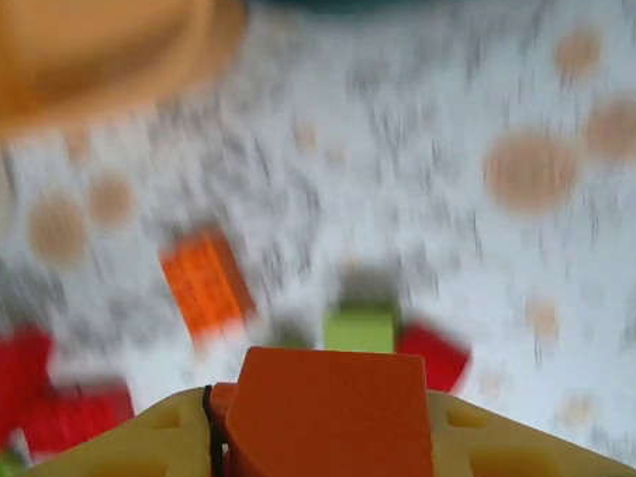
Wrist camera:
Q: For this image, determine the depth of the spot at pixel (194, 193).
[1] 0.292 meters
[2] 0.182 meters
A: 1
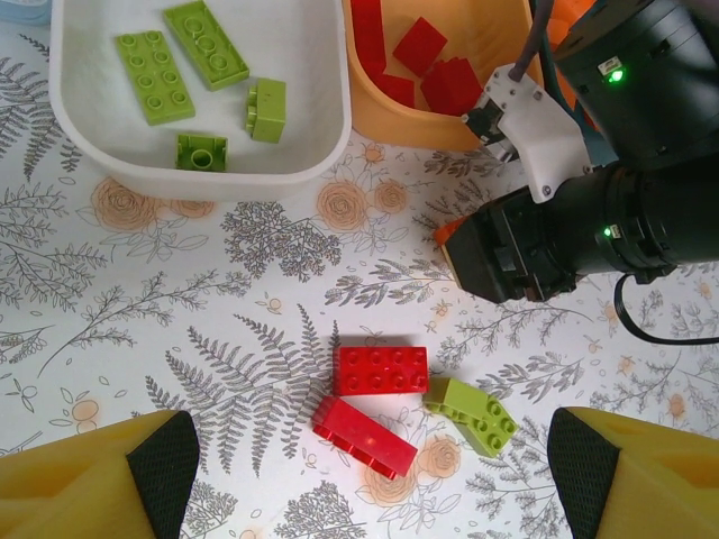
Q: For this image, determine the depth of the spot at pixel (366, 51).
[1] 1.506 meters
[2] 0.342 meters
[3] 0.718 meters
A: 2
